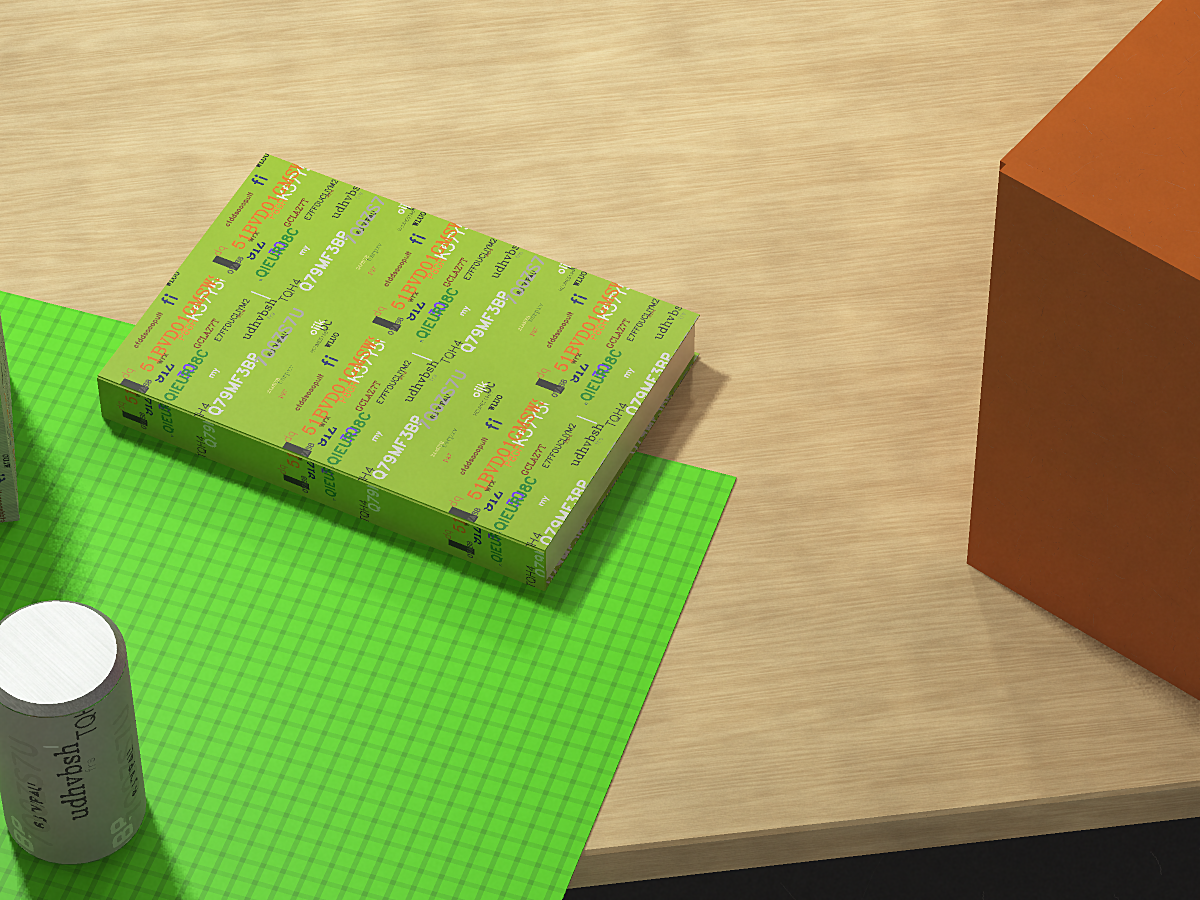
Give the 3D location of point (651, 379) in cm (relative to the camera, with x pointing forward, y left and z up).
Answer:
(238.3, -2.5, 3.5)

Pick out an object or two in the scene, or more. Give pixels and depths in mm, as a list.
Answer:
- book (401, 369): 2389 mm

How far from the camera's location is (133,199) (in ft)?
8.226

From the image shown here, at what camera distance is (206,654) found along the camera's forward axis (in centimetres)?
231.3

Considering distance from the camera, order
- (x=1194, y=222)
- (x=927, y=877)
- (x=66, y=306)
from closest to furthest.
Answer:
(x=1194, y=222)
(x=66, y=306)
(x=927, y=877)

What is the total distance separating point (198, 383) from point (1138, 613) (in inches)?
18.78

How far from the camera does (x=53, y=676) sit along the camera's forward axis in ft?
7.059

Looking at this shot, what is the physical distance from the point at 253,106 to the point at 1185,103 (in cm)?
59.1

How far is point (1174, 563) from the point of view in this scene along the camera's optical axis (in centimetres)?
223.7

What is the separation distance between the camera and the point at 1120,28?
258.3cm

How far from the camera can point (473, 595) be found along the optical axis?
2335mm

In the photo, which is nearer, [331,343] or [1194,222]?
[1194,222]

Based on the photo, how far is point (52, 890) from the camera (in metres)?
2.225

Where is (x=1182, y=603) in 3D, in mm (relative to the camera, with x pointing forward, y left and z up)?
(2252, -272, -72)

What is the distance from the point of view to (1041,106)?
2.546 m

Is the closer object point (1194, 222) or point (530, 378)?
point (1194, 222)

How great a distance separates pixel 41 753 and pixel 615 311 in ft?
1.355

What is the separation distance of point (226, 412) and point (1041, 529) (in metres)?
0.405
